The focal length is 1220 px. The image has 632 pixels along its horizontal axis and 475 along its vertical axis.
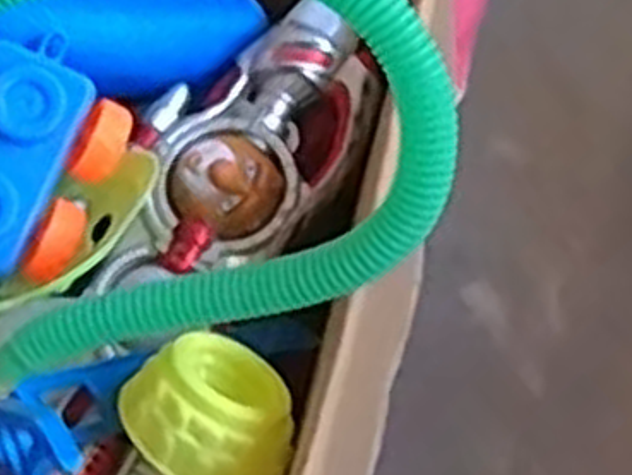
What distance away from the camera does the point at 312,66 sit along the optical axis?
0.546m

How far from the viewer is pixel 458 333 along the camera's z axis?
3.419 feet

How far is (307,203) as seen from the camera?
531 millimetres

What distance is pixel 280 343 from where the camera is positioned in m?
0.509

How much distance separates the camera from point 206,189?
0.517 m

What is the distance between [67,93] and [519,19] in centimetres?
75.5

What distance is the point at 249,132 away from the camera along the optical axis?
54.1cm

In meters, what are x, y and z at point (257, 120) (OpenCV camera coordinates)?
(-0.026, -0.052, 0.544)

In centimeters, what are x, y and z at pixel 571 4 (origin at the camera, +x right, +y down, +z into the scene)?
(25.8, -23.5, 120.6)

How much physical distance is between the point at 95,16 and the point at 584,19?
770mm

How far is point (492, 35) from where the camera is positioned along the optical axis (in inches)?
45.60

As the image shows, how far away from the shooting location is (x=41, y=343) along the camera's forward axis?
1.504 ft

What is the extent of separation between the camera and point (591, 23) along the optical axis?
120.5 centimetres

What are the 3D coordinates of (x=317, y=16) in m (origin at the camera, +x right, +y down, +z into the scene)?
(0.001, -0.102, 0.555)

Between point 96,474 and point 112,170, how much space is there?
0.398 ft
